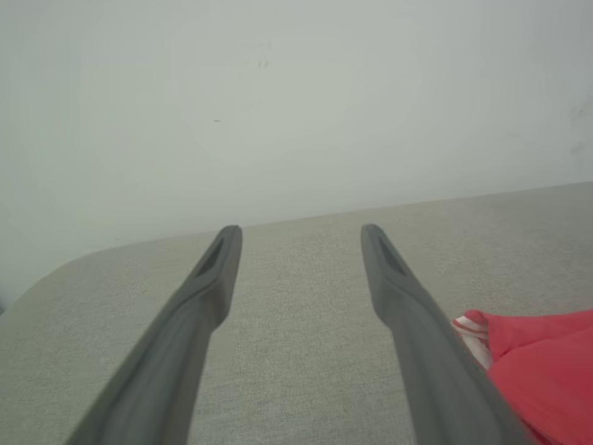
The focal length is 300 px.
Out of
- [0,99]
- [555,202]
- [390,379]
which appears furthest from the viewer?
[0,99]

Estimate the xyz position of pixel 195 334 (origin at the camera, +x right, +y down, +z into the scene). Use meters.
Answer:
(-0.023, 0.026, 0.072)

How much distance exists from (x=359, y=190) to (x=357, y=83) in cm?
22.8

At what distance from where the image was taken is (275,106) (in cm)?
60.2

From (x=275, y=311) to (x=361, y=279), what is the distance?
0.104 m

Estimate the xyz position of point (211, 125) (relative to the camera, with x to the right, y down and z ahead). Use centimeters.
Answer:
(-16.9, -19.4, 60.9)

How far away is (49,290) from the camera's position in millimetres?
429

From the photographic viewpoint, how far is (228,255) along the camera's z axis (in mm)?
91

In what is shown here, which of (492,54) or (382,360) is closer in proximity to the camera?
(382,360)

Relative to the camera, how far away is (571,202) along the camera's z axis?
1.526 ft

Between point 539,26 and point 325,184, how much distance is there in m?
0.557

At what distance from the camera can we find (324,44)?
1.837 feet

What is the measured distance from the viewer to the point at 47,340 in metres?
0.331

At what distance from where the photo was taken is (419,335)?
6.5cm

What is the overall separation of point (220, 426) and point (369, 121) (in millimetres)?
582

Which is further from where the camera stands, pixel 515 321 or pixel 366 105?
pixel 366 105

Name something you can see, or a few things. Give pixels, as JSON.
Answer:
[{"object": "garment", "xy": [592, 364]}]

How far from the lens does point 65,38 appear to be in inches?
20.63
